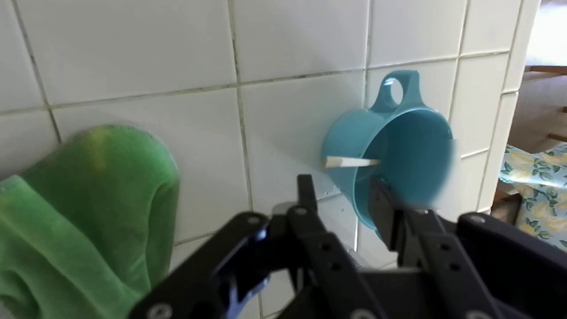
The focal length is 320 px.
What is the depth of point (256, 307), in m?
0.30
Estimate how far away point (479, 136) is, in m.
0.37
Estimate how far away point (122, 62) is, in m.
0.19
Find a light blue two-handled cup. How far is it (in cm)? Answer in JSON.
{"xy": [394, 133], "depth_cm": 27.3}
